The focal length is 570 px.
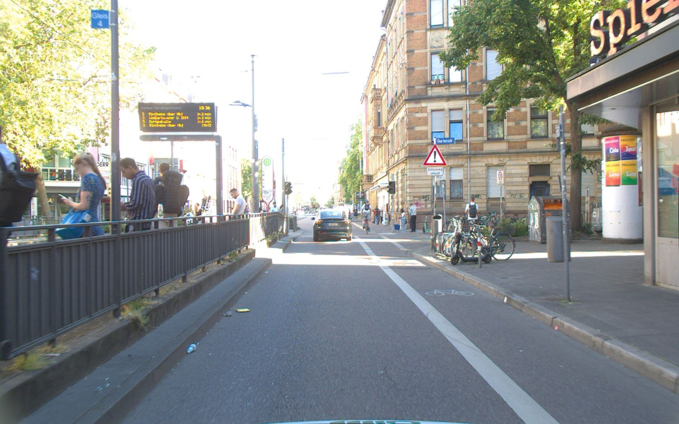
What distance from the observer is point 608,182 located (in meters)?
21.2

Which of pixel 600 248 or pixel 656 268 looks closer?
pixel 656 268

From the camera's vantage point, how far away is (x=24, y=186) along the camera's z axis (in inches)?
182

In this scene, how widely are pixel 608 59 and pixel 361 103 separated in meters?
71.9

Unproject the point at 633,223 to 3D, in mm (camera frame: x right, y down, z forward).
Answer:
(12689, 623, 25081)

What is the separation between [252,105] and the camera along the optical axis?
783 inches

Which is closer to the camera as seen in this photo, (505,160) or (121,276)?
(121,276)

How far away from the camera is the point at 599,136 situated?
70.7 ft

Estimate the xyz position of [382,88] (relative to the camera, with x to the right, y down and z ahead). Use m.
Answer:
(3.62, -11.05, 55.20)

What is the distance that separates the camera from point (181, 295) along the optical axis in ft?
25.4

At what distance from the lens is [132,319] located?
19.3 ft

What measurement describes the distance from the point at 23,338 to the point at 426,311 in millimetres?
5833

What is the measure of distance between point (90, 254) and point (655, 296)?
7899mm

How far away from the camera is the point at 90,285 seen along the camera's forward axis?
5.17m

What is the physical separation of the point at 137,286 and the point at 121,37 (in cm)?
271

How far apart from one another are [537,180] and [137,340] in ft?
114

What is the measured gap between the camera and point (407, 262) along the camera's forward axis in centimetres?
1670

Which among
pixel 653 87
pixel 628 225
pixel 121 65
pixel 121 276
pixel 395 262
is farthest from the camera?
pixel 628 225

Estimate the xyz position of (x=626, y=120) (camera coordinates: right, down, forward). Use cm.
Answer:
(572, -171, 1163)

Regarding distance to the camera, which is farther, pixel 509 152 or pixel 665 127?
pixel 509 152

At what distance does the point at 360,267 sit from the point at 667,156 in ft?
26.3

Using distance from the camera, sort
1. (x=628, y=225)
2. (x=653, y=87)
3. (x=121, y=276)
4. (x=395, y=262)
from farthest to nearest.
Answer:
1. (x=628, y=225)
2. (x=395, y=262)
3. (x=653, y=87)
4. (x=121, y=276)

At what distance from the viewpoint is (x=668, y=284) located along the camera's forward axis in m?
9.46
